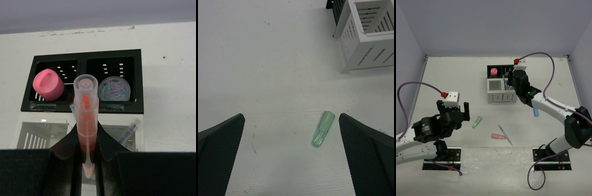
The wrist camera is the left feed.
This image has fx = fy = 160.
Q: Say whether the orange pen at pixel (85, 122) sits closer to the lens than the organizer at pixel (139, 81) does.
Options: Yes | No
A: Yes
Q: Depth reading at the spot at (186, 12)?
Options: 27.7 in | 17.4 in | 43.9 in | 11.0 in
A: 17.4 in
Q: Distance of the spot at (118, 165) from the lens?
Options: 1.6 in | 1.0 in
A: 1.6 in
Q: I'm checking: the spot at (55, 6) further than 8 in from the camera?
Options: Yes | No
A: Yes
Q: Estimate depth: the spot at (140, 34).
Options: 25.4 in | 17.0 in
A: 17.0 in
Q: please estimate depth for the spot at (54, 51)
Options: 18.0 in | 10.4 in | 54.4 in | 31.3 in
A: 18.0 in
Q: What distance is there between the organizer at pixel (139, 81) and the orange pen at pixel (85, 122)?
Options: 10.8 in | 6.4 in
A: 6.4 in
